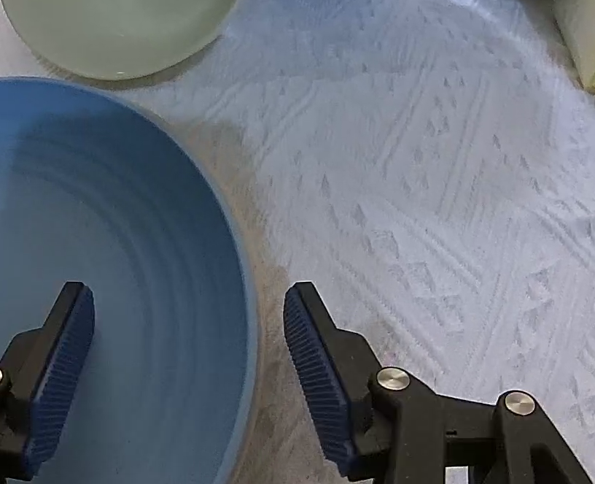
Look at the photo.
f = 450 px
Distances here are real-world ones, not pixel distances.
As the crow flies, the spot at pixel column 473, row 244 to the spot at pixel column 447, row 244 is 11 mm.
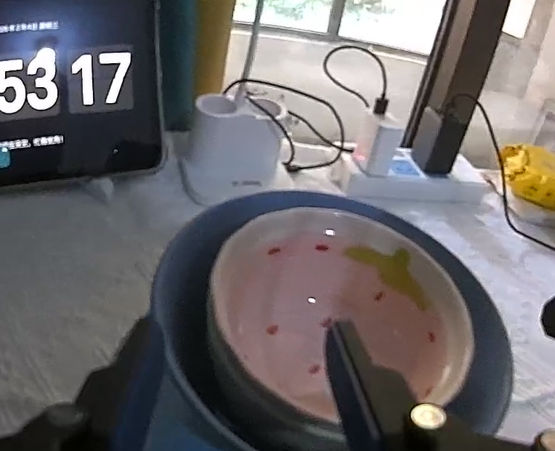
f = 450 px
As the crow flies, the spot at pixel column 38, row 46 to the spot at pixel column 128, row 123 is 108 mm.
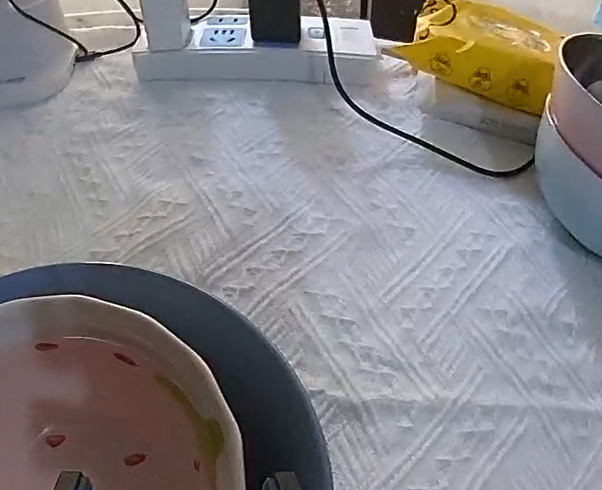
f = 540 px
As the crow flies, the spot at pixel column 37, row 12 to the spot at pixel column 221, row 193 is 233 mm.
